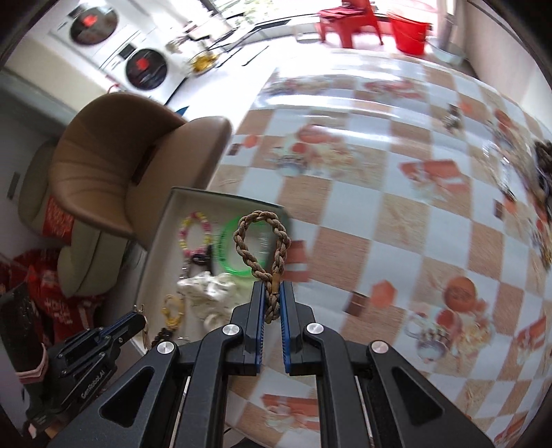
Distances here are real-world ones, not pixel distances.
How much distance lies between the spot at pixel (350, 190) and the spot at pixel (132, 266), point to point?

Approx. 146.5 centimetres

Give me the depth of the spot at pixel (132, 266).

Approx. 123.7 centimetres

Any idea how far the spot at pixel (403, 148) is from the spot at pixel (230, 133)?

Approx. 51.1 centimetres

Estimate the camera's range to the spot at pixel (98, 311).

Approx. 132.5 centimetres

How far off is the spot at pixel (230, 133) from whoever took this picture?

Approx. 59.4 centimetres

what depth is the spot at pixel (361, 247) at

Approx. 22.9 centimetres

